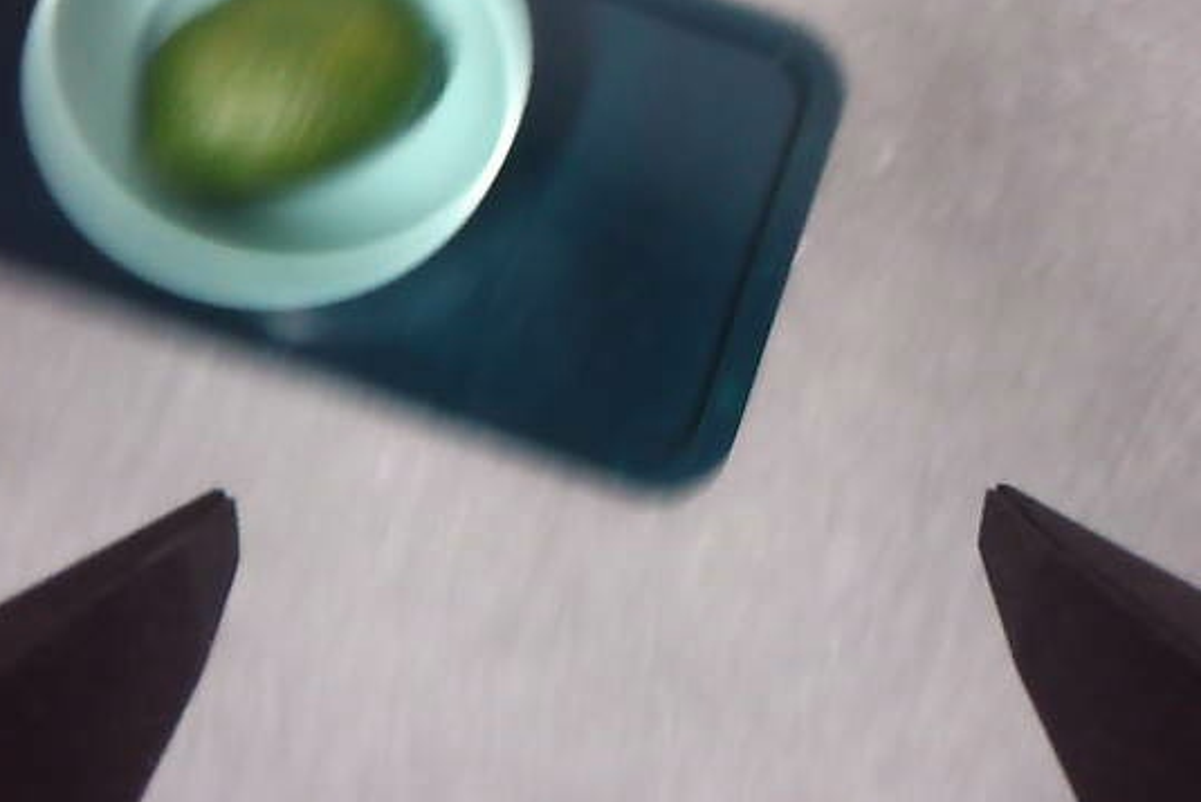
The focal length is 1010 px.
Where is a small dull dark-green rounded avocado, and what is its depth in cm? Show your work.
Pixel: (308, 66)
Endpoints: (145, 149), (416, 13)
Size in the image = √((416 − 145)² + (149 − 13)²) = 303 px
Actual size ≈ 7.9 cm
Depth = focal length × actual size ÷ size in the image = 1010 × 7.9 ÷ 303 = 26.3 cm
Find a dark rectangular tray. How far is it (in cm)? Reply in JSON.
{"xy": [593, 320], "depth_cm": 30.9}
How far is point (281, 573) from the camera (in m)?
0.292
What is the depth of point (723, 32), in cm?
32.5
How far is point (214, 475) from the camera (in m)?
0.294
